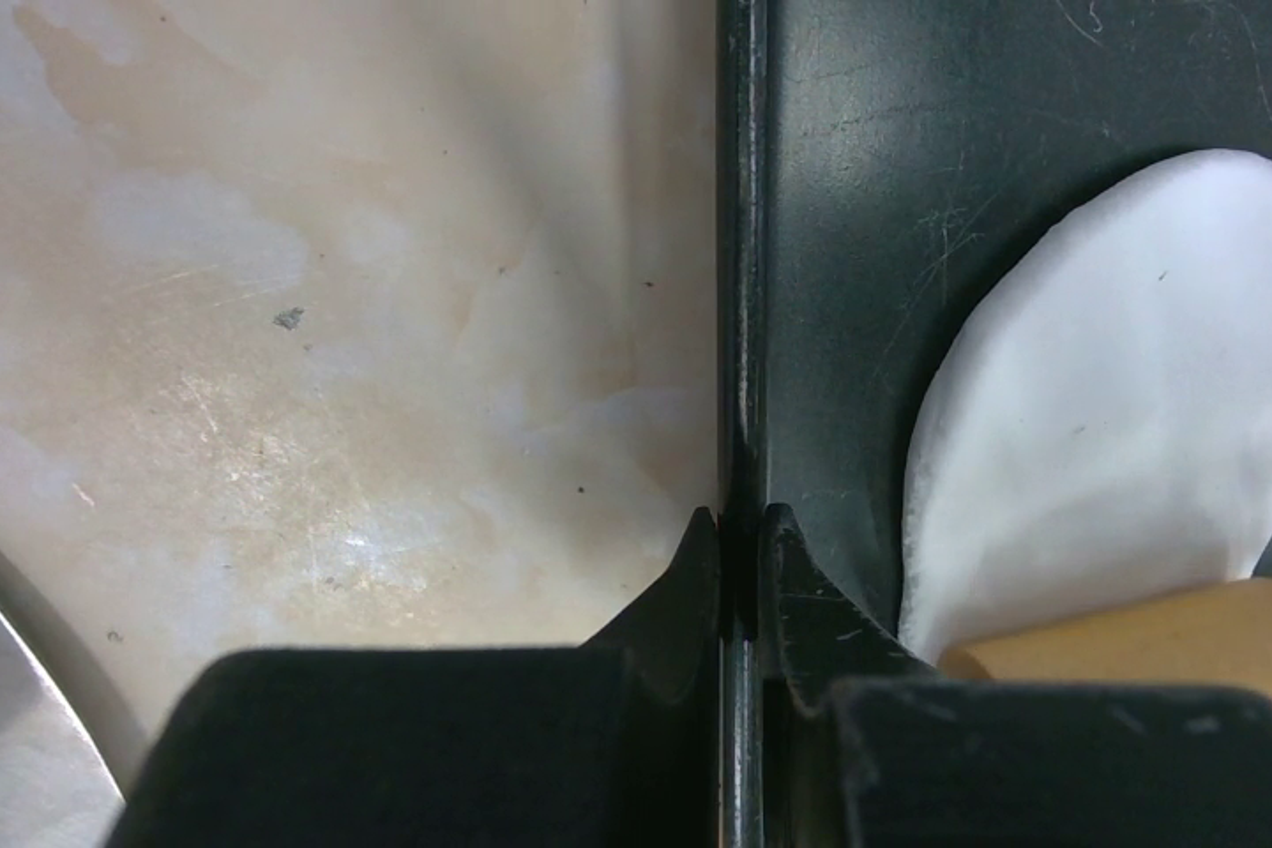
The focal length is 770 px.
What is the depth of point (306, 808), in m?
0.03
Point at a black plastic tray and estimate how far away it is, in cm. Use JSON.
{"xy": [961, 113], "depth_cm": 13.9}
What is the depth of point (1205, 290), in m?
0.16
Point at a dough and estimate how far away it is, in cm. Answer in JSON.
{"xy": [1138, 378], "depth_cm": 16.3}
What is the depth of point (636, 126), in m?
0.12
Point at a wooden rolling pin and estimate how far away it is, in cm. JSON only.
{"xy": [1248, 635], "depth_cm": 18.5}
